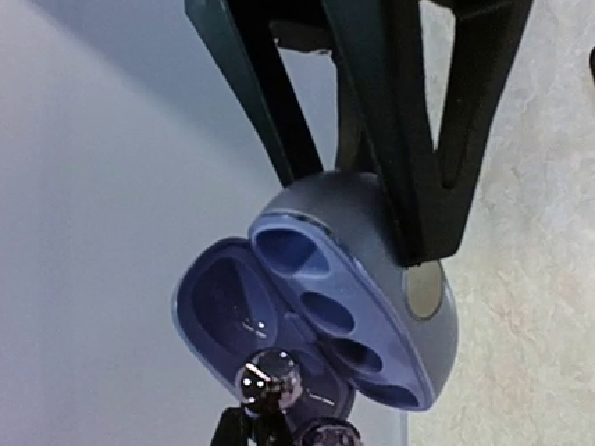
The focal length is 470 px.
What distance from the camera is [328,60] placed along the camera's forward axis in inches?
31.31

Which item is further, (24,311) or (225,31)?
(24,311)

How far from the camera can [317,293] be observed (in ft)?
0.324

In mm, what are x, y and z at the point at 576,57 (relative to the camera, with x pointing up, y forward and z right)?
(166, 424, 300)

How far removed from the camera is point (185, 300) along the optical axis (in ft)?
0.319

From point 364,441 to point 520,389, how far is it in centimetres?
28.9

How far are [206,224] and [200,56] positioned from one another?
0.265 m

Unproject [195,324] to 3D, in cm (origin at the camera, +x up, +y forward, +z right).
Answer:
(-2.2, 9.7, -2.1)

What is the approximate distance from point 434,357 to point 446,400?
59.0 cm

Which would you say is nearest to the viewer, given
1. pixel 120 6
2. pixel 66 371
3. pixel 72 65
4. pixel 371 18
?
pixel 371 18

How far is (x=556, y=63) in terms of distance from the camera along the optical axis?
447mm

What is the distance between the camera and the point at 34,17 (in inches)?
23.09

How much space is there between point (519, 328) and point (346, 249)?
0.507m

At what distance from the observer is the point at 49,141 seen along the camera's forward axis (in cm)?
57.4

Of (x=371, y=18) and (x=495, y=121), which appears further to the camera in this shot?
(x=495, y=121)

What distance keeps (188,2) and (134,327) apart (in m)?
0.542

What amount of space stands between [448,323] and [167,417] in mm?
572

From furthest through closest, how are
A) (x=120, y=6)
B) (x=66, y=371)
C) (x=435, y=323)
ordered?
(x=120, y=6), (x=66, y=371), (x=435, y=323)

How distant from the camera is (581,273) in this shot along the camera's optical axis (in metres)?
0.435

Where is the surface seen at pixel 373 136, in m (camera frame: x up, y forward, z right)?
(0.016, 0.089, 0.015)

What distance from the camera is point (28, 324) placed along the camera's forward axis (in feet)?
1.726

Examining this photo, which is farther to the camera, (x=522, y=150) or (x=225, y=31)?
(x=522, y=150)

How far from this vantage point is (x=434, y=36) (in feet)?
2.120
